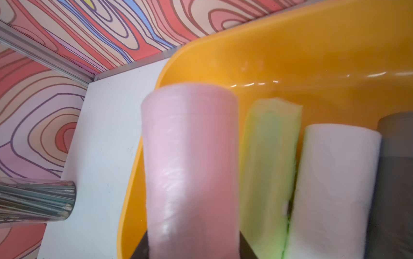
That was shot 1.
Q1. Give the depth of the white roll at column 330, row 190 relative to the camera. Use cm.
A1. Looks like 12.3 cm.

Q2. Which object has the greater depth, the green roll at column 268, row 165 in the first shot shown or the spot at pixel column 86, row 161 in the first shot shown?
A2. I think the spot at pixel column 86, row 161 in the first shot shown.

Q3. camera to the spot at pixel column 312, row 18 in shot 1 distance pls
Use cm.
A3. Somewhere near 13.8 cm.

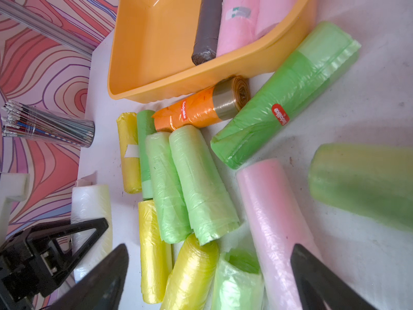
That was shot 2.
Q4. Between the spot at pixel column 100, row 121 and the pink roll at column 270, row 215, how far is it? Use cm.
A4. Just about 55.5 cm.

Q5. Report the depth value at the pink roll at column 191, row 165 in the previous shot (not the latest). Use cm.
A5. 6.8 cm or so.

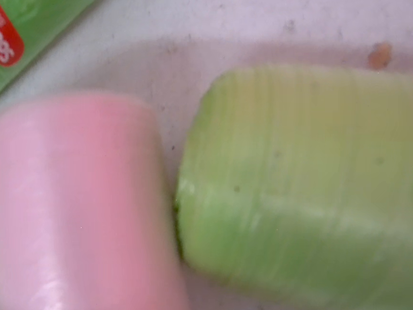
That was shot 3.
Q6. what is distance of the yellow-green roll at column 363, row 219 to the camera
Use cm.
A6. Around 6.9 cm.

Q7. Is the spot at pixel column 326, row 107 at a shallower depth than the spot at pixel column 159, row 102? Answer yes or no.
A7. Yes.

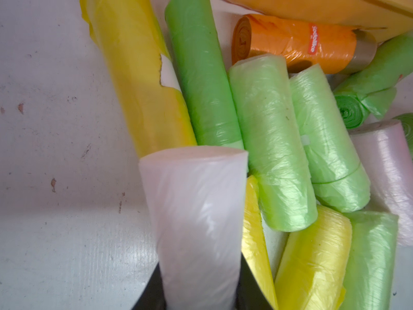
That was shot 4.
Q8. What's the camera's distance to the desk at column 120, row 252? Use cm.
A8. Close to 15.2 cm.

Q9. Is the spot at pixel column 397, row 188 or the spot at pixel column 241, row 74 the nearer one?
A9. That would be the spot at pixel column 241, row 74.

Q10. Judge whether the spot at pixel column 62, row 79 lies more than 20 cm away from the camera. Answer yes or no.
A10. No.

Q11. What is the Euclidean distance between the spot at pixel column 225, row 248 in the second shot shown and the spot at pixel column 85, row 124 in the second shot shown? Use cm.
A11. Best guess: 54.7 cm.

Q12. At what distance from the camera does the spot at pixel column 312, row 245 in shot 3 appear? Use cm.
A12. It's about 6.9 cm away.

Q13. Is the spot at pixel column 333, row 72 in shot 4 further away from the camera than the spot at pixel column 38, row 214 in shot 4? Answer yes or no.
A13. Yes.

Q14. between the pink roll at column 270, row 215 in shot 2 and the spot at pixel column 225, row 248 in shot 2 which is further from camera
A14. The spot at pixel column 225, row 248 in shot 2 is further.

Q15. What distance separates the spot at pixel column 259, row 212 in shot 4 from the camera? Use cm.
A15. It's 15.4 cm away.

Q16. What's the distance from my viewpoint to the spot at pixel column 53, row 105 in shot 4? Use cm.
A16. 13.8 cm.

